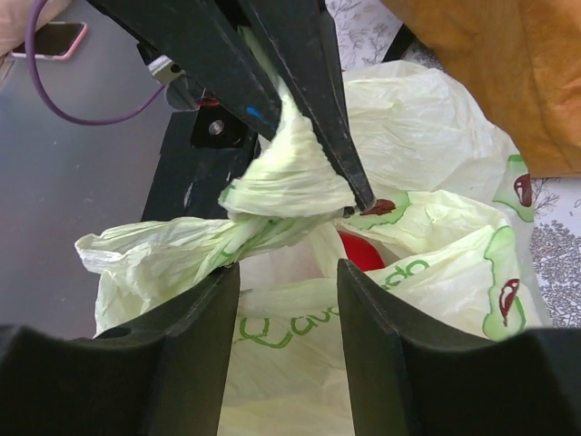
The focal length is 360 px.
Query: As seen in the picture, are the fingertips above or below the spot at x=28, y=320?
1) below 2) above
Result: 2
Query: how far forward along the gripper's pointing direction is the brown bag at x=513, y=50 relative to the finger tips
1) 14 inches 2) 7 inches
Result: 2
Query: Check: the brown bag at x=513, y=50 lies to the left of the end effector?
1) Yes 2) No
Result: 2
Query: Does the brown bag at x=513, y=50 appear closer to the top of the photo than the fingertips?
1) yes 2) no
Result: 1
